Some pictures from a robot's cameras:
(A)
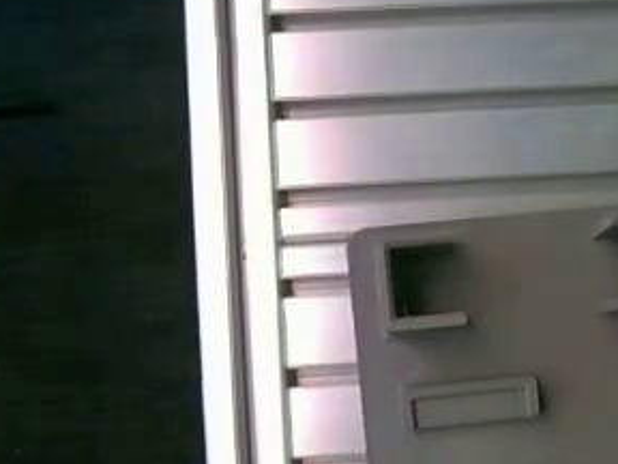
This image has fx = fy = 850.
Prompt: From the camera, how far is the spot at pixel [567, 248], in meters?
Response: 0.36 m, roughly.

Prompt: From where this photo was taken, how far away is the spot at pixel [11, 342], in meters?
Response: Close to 1.28 m.

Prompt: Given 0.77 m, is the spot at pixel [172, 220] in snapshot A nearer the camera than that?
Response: No

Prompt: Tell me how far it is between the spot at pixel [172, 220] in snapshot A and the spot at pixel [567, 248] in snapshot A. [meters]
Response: I get 0.95 m.

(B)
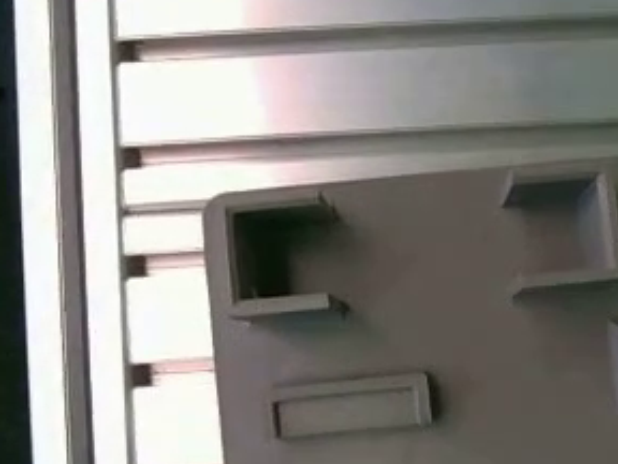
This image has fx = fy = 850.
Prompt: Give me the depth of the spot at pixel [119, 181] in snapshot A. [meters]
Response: Around 1.29 m.

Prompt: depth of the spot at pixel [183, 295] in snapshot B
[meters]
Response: Estimated at 0.32 m.

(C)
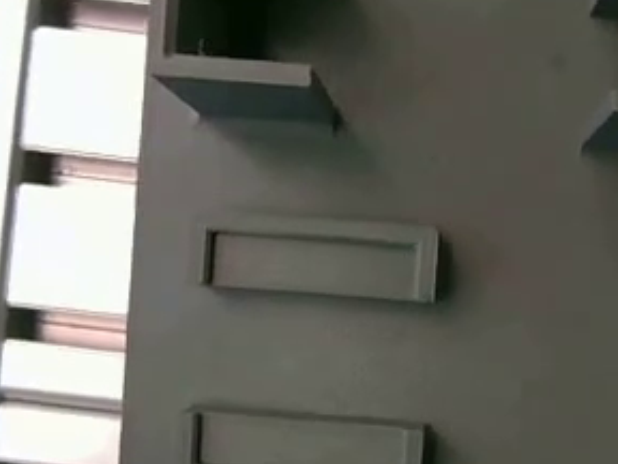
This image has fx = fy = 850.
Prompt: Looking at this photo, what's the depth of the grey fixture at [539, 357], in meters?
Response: Around 0.20 m.

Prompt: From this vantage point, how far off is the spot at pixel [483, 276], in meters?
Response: Roughly 0.21 m.

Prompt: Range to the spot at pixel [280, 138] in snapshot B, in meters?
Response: 0.32 m from the camera.

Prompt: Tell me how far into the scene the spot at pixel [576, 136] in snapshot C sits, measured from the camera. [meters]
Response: The spot at pixel [576, 136] in snapshot C sits about 0.20 m away.

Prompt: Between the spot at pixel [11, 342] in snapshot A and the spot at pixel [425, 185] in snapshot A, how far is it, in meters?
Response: I'd say 1.02 m.

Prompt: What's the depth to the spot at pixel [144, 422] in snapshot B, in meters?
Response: Depth: 0.32 m.

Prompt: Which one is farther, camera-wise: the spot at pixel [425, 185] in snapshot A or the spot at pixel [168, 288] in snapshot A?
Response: My answer is the spot at pixel [168, 288] in snapshot A.

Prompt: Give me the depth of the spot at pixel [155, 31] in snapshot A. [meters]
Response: Close to 1.31 m.

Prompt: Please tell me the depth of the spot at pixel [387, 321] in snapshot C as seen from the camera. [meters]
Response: The depth is 0.21 m.

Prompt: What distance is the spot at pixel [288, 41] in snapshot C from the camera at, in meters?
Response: Depth: 0.22 m.

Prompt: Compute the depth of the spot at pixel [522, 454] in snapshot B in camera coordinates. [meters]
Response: 0.29 m.

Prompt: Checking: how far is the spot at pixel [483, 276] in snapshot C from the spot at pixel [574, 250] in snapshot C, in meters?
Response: The distance is about 0.02 m.

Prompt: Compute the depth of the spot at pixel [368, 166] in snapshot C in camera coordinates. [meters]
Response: Close to 0.21 m.

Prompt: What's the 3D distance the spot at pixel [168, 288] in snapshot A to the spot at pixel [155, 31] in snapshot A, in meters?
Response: Roughly 0.37 m in a straight line.

